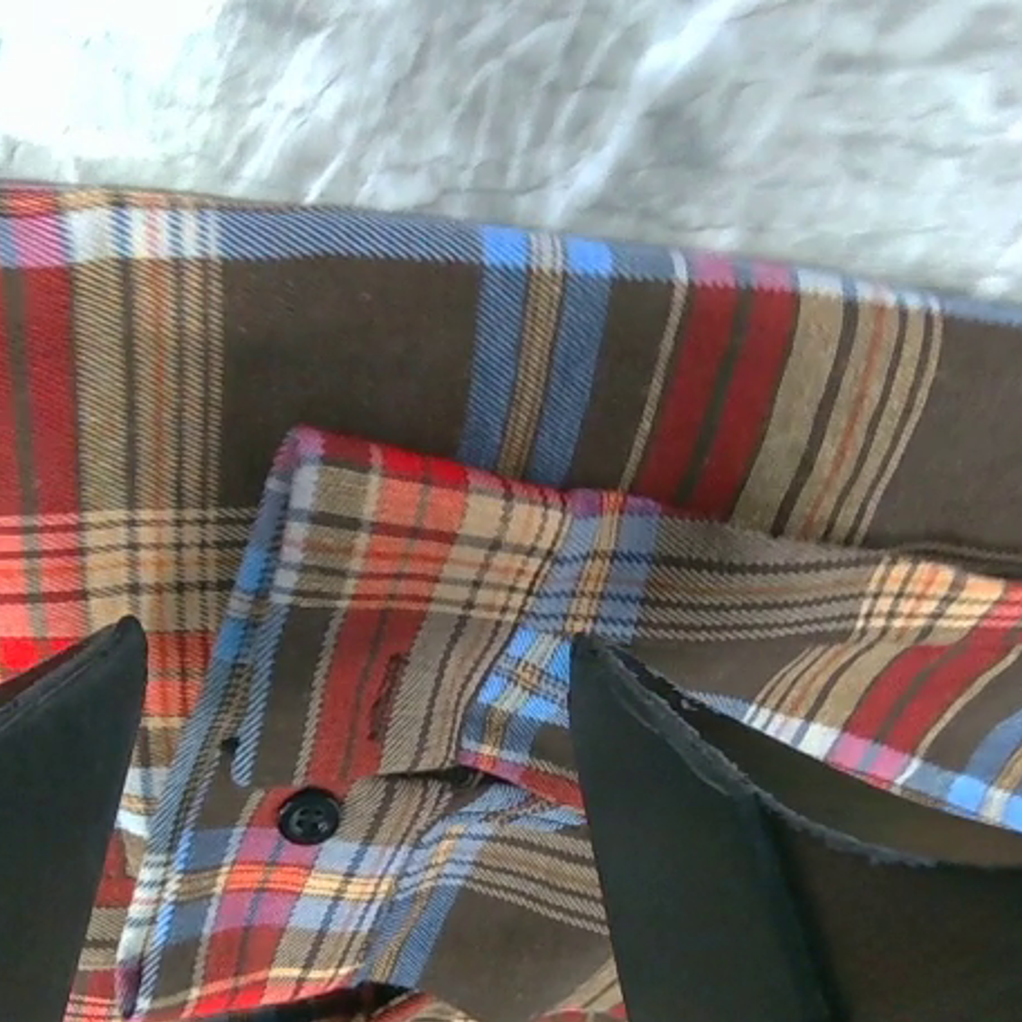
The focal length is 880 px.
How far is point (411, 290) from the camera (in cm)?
14.0
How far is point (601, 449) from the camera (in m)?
0.15
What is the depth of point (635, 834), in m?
0.11
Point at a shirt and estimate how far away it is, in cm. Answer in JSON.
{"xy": [375, 458], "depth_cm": 14.0}
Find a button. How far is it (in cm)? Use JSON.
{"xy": [310, 816], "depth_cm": 16.8}
